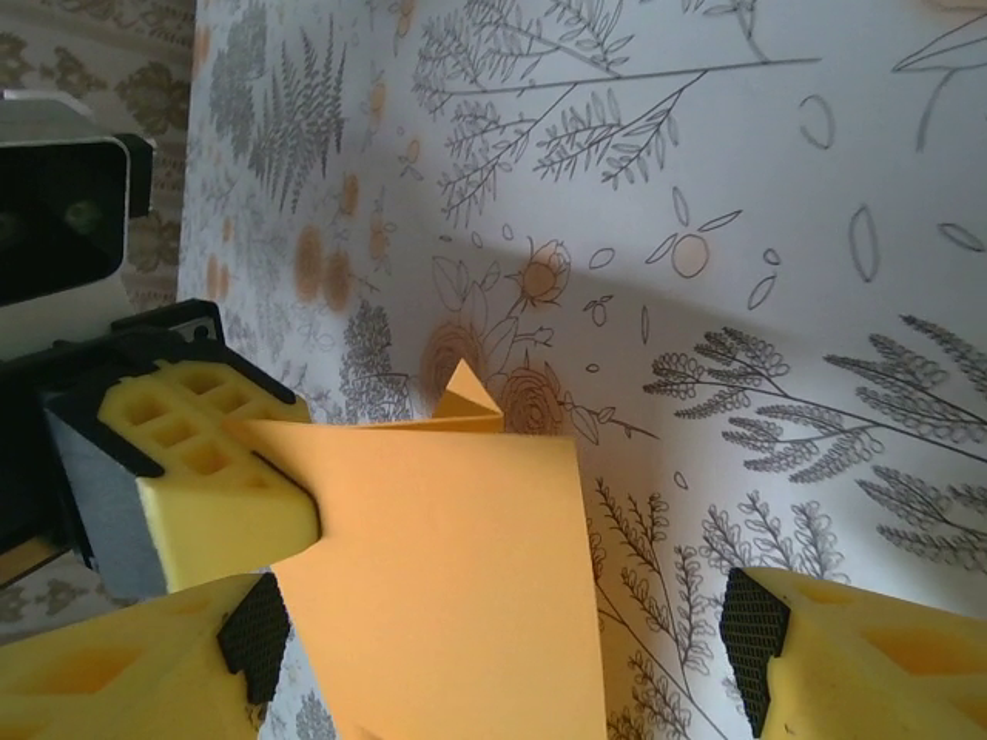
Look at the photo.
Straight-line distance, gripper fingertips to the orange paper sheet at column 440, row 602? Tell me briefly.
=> 51 mm from the fingertips.
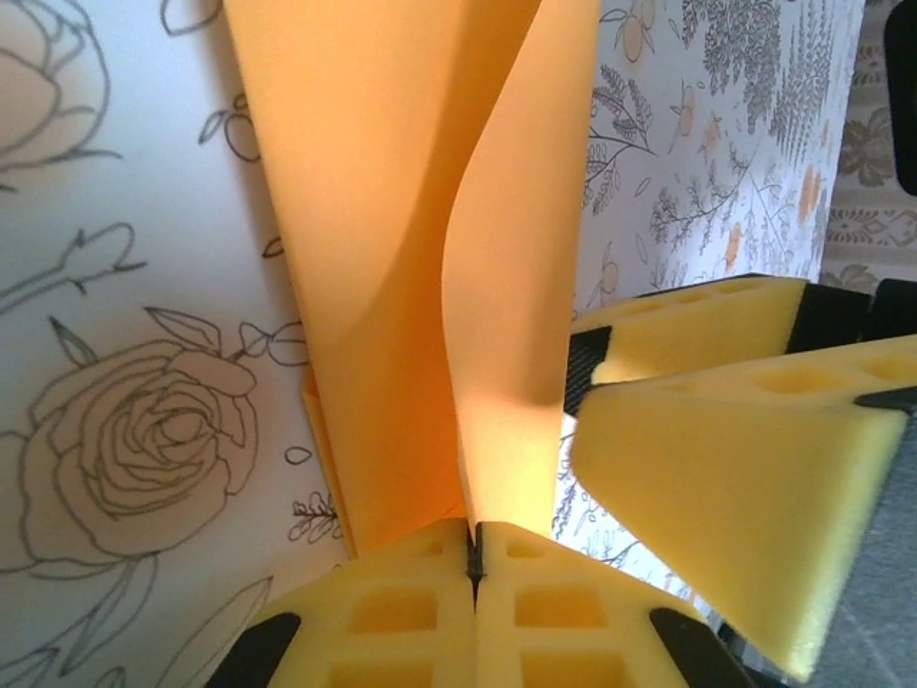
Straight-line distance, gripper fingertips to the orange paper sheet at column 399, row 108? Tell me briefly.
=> 70 mm from the fingertips.
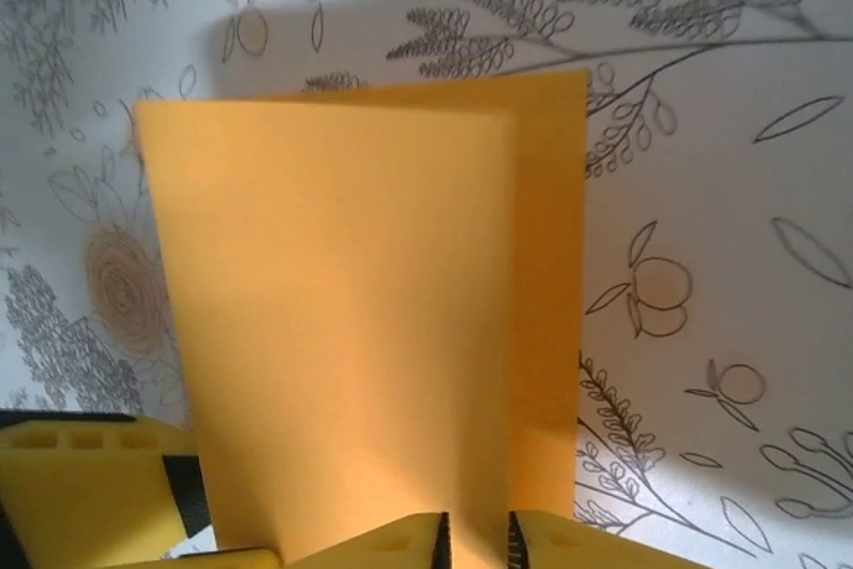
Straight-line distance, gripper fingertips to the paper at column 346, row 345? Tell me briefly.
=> 42 mm from the fingertips.
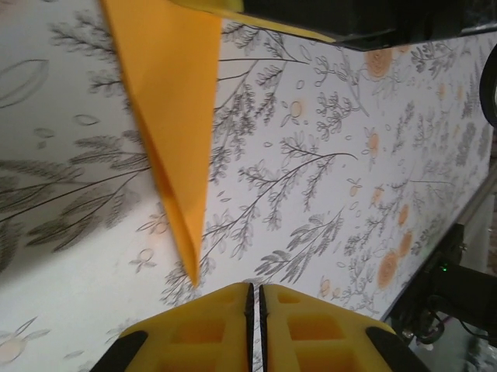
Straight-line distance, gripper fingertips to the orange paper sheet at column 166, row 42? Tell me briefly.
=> 97 mm from the fingertips.
